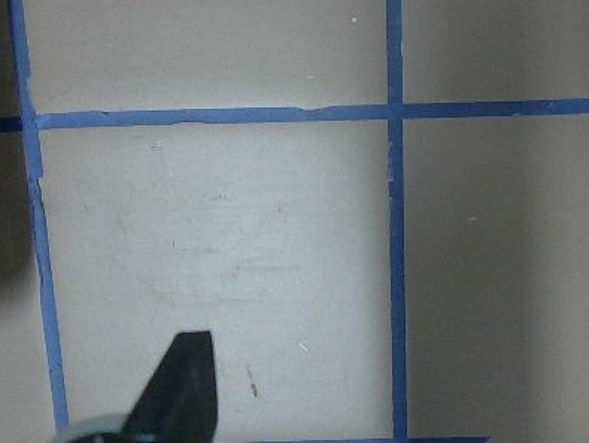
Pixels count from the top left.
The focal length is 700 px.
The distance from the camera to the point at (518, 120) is 17.3 inches.
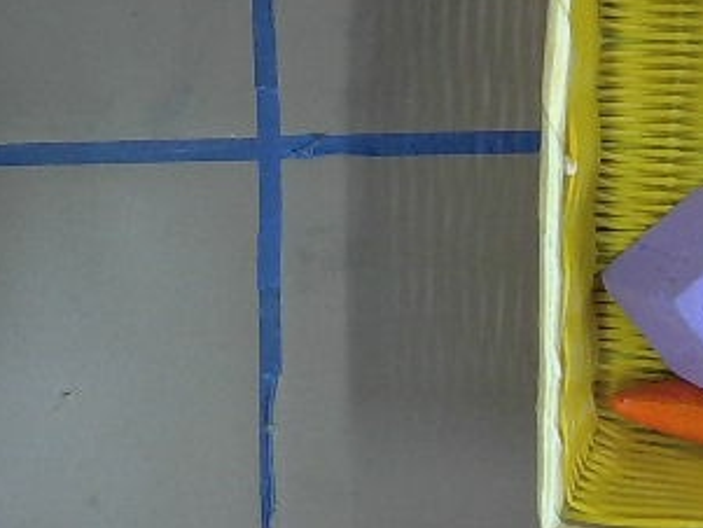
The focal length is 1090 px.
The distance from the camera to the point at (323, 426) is 19.5 inches.
